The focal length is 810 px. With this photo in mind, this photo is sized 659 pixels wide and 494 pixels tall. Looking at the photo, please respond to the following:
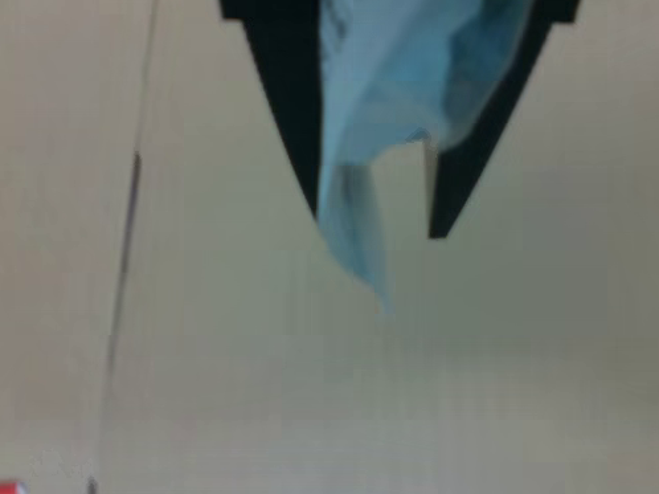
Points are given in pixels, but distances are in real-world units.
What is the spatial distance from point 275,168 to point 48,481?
0.12m

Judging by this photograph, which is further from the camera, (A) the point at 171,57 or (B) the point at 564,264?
(A) the point at 171,57

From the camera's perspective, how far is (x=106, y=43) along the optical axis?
1.053 feet

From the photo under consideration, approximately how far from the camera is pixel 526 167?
25.8 cm

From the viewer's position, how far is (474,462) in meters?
0.23

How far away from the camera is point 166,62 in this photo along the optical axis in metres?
0.31

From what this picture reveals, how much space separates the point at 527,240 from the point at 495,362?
39 millimetres

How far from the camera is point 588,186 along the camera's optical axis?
0.821 ft

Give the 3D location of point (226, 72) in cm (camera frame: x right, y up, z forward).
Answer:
(-3.8, 6.4, 30.1)

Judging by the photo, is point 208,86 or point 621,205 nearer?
point 621,205

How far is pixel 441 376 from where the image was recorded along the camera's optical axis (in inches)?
9.35

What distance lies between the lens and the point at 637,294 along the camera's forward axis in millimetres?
234

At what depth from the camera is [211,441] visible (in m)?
0.24

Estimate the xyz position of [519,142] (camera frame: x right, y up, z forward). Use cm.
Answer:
(6.1, 3.4, 26.2)

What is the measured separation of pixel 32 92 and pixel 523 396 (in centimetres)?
21.6

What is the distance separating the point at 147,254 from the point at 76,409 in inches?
2.12

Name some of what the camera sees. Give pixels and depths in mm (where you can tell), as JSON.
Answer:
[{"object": "cardboard", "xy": [526, 413], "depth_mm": 228}, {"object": "white packet", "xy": [387, 70]}]
